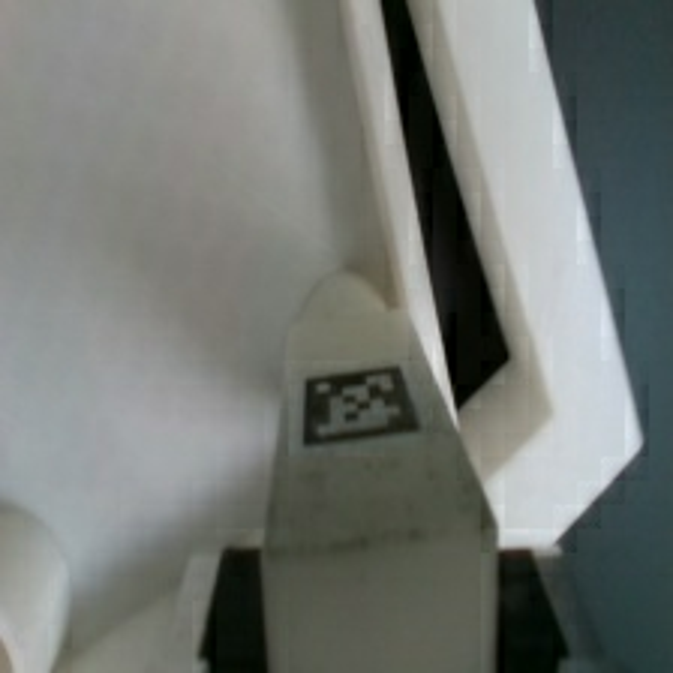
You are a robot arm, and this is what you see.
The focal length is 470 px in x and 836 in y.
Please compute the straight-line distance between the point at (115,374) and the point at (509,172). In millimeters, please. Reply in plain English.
Estimated: 116 mm.
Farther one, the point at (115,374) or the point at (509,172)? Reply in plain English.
It would be the point at (115,374).
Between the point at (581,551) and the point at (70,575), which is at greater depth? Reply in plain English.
I think the point at (581,551).
